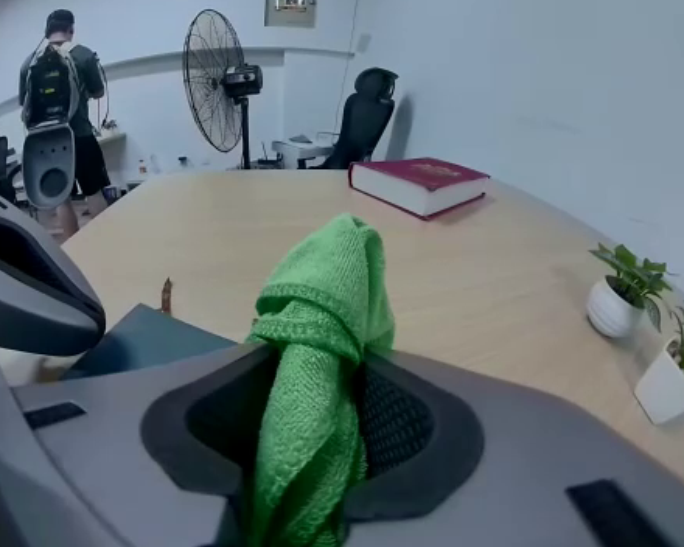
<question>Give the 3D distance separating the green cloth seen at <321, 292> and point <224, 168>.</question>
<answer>About 256.5 cm.</answer>
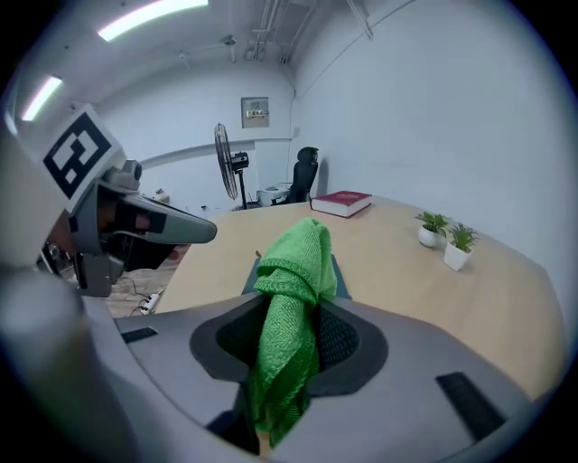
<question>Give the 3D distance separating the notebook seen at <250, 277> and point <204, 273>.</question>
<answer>About 10.7 cm.</answer>
